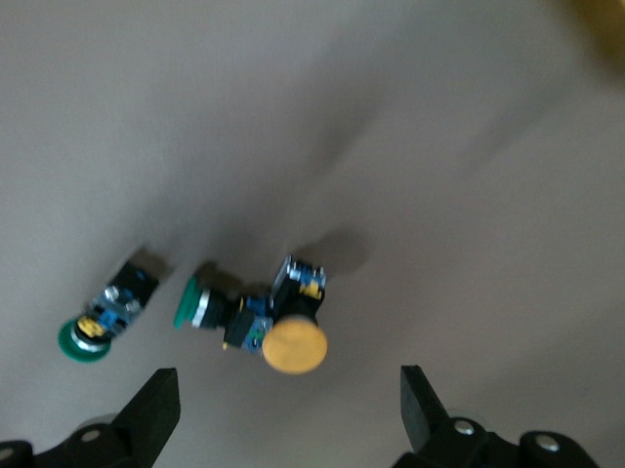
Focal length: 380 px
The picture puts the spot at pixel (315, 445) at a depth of thirty-nine centimetres.
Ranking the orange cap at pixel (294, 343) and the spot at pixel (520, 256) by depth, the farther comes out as the spot at pixel (520, 256).
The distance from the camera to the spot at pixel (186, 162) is twenty-four centimetres.
